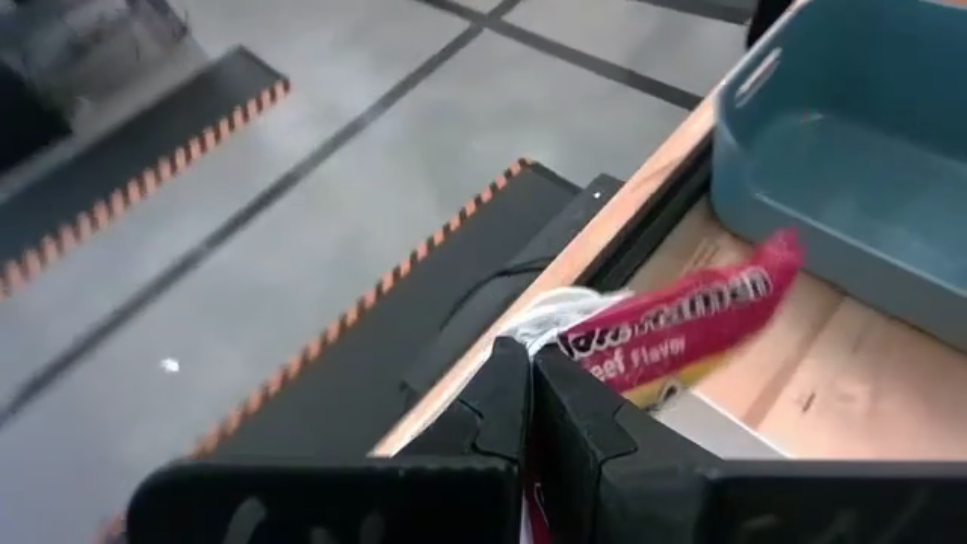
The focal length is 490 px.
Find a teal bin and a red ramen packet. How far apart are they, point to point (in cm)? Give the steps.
Teal bin: pixel (840, 159), depth ≈ 30.4 cm
Red ramen packet: pixel (650, 345), depth ≈ 11.6 cm
Offset in the image plane ≈ 20.4 cm
Depth offset = 30.4 - 11.6 = 18.8 cm
Distance = √(offset in the image plane² + depth offset²) = √(20.4² + 18.8²) = 27.7 cm
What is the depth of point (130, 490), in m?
1.168
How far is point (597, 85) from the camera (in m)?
1.636
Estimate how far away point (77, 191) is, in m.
1.792
